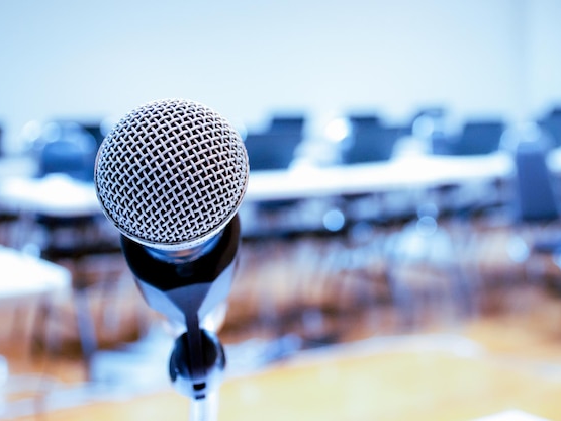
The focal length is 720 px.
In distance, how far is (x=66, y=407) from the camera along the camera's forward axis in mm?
2379

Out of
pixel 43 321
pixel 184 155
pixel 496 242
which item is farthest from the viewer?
pixel 496 242

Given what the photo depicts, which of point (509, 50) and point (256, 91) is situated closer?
point (256, 91)

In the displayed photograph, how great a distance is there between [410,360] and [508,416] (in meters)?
0.66

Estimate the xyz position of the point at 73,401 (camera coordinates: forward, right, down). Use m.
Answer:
(2.69, -0.77, 0.71)

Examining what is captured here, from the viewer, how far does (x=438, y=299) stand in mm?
4495

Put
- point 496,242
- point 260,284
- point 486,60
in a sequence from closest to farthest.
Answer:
point 260,284
point 496,242
point 486,60

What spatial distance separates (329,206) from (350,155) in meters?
1.72

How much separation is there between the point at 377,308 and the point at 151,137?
4020 mm

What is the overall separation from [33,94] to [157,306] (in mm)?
6605

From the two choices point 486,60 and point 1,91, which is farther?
point 486,60

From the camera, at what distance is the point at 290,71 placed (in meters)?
7.96

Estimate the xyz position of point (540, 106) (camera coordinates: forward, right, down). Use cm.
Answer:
(944, 340, -136)

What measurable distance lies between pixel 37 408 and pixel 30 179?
220 cm

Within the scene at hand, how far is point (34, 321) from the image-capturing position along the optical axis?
406cm

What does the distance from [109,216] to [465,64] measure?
9.38 meters

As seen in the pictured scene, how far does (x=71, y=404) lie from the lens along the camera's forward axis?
101 inches

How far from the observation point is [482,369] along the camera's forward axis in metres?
1.32

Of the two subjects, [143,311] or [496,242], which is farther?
[496,242]

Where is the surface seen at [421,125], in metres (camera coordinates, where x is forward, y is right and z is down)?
(6.68, 1.30, -0.78)

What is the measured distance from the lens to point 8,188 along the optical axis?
3778 millimetres

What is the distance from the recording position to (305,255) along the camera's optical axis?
5832mm

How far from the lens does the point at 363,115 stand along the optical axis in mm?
6621
